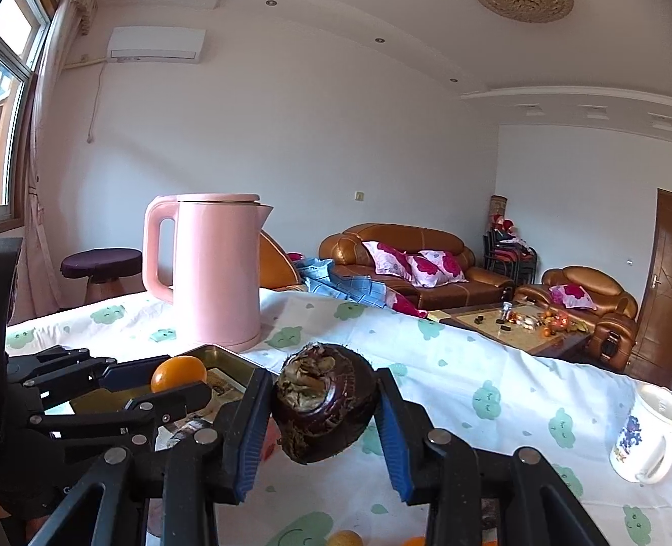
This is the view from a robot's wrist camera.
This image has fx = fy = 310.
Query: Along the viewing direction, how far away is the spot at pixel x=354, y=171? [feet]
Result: roughly 9.8 feet
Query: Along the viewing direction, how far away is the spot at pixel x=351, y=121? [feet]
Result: roughly 9.3 feet
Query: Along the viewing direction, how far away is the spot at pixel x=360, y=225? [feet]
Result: roughly 10.2 feet
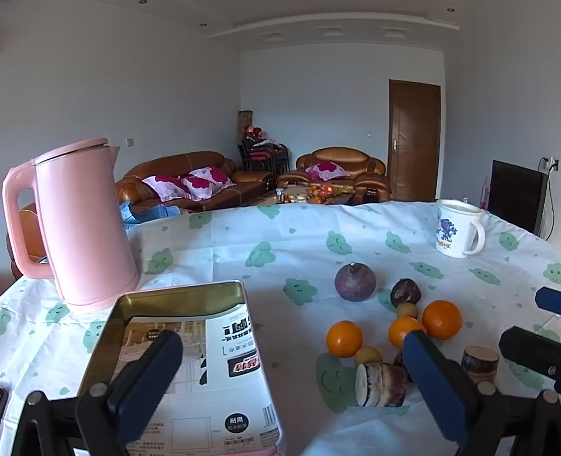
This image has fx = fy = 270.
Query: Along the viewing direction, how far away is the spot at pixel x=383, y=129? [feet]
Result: roughly 12.9 feet
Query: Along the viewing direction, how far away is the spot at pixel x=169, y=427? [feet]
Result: roughly 0.5 feet
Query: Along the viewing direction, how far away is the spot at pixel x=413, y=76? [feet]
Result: roughly 11.4 feet
